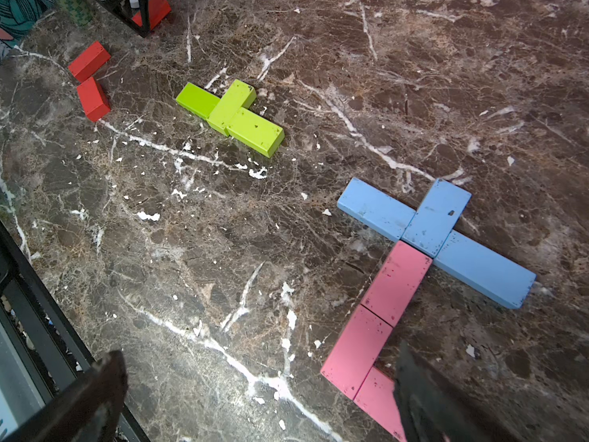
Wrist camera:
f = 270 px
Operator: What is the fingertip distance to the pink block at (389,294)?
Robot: Approx. 162 mm
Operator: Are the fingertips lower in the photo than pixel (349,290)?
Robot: Yes
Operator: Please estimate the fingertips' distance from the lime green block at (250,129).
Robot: Approx. 241 mm
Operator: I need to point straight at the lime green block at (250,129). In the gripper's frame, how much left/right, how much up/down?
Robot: 11 mm left; 31 mm up
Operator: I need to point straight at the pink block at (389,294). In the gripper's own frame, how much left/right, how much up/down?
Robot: 106 mm right; 65 mm down
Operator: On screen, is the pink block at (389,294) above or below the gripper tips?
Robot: Above
